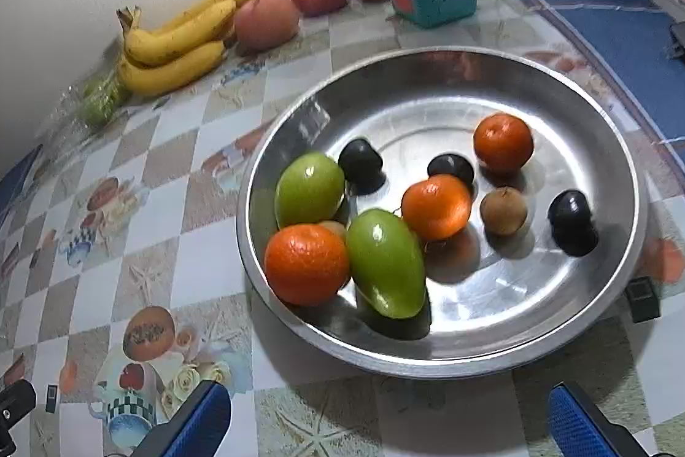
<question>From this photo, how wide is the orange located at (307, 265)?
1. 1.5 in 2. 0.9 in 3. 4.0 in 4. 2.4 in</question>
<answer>1.</answer>
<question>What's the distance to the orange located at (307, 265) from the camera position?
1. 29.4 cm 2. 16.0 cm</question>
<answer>2.</answer>
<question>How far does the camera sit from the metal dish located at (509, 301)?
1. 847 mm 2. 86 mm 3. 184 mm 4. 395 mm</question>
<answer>3.</answer>
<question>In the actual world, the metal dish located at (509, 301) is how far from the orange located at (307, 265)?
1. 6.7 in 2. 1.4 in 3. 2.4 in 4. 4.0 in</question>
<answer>4.</answer>
